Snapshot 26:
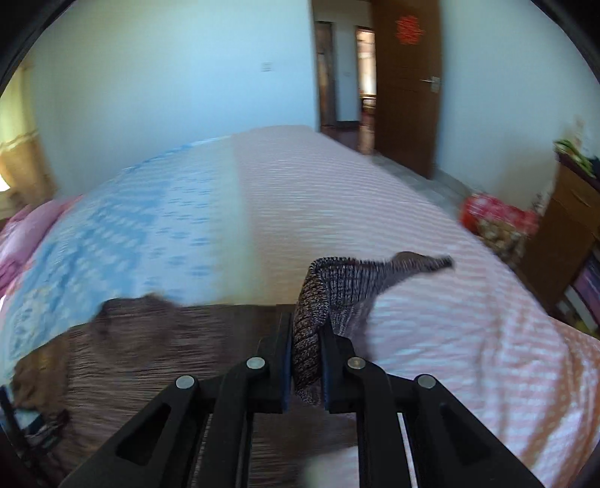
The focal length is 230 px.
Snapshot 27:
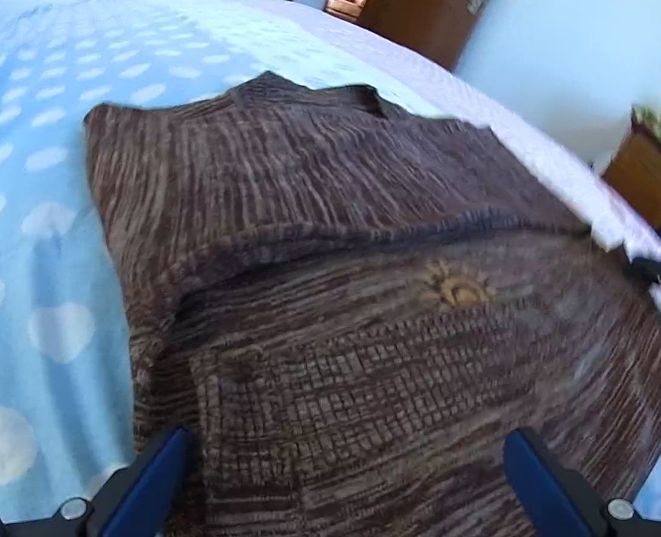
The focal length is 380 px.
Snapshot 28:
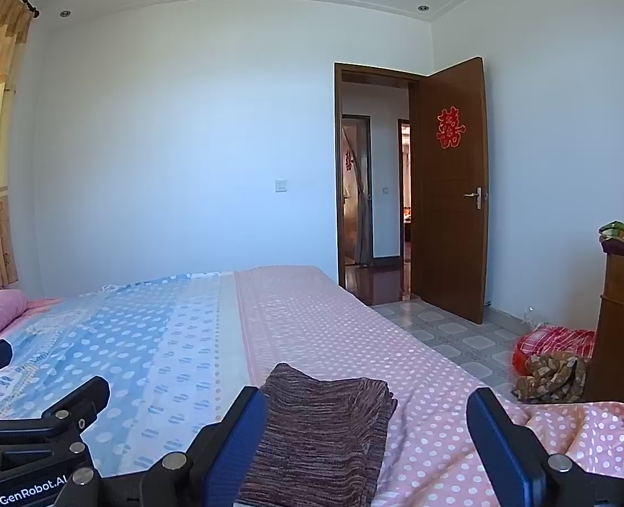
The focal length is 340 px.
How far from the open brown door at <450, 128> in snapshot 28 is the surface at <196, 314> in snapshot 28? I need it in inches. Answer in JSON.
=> {"answer_in": 91.2}
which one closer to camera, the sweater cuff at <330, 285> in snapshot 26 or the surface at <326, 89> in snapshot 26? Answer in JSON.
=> {"answer": "sweater cuff at <330, 285> in snapshot 26"}
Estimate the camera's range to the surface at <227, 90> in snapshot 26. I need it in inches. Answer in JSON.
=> {"answer_in": 57.3}
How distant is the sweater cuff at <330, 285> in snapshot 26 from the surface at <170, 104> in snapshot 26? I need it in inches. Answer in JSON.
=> {"answer_in": 82.1}
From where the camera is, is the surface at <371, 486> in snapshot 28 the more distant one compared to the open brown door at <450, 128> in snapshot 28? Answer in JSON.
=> {"answer": false}
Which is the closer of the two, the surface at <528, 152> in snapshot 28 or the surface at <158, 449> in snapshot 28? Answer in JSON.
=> {"answer": "surface at <158, 449> in snapshot 28"}
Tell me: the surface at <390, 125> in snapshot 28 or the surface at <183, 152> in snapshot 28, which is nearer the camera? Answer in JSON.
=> {"answer": "surface at <183, 152> in snapshot 28"}
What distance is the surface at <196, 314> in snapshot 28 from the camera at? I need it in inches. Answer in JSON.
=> {"answer_in": 39.3}
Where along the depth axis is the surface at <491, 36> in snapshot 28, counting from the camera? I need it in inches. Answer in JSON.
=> {"answer_in": 78.5}
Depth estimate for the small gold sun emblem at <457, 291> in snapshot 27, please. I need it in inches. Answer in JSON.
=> {"answer_in": 7.2}
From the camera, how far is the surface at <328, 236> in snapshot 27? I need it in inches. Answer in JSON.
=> {"answer_in": 6.7}
